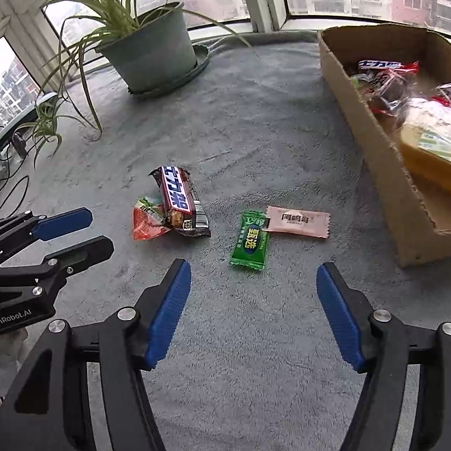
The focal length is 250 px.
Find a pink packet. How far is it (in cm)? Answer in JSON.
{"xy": [284, 220], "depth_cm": 18.5}
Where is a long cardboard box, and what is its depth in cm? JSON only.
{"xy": [431, 226], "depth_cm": 10.0}
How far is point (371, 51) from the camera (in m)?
0.242
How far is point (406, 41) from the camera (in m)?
0.223
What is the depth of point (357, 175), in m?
0.195
